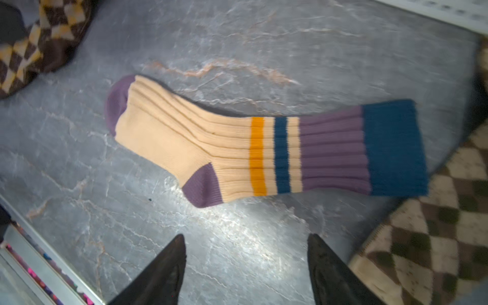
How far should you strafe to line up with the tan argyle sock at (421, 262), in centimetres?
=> 13.6 centimetres to the right.
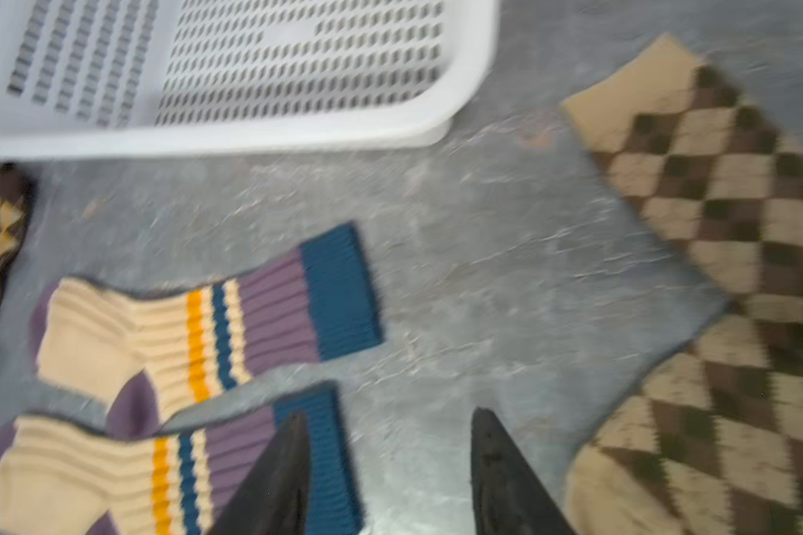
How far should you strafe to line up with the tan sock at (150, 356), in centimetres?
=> 17.6 centimetres to the left.
